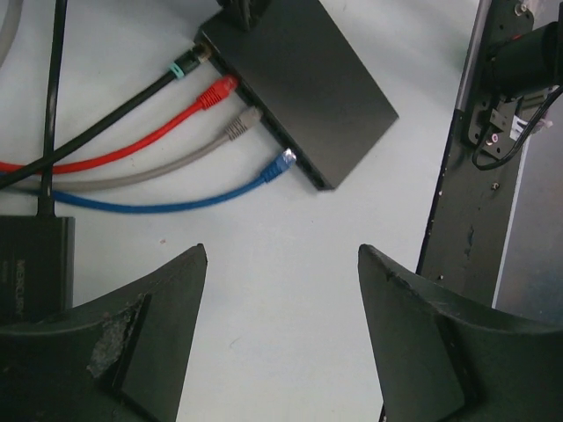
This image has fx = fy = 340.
Does the photo show a small black brick? Return a boolean.
true

What's the z-distance of point (236, 126) from the camera? Roughly is fine.
Looks like 27 centimeters.

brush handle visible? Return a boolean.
false

